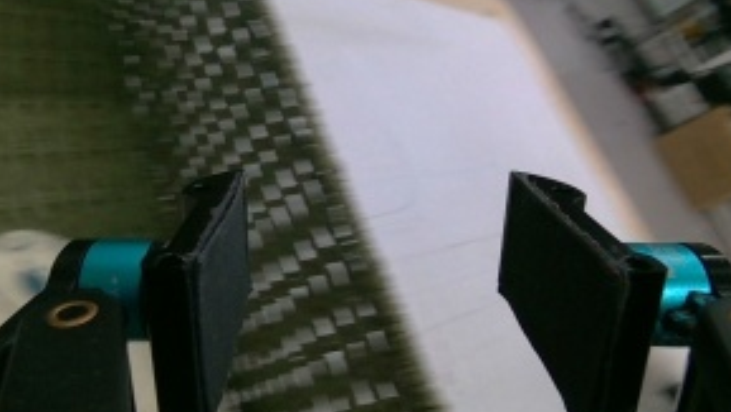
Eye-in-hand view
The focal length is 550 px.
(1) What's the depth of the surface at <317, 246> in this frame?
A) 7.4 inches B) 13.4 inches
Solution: A)
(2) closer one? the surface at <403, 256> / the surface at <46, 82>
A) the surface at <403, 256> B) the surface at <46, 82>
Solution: B)
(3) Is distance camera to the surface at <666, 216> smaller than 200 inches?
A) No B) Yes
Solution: B)
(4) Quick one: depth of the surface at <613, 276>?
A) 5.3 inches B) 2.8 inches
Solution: B)
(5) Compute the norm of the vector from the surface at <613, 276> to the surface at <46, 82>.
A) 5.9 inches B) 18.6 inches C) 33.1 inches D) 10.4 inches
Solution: D)
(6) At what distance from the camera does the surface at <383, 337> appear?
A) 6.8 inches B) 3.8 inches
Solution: A)
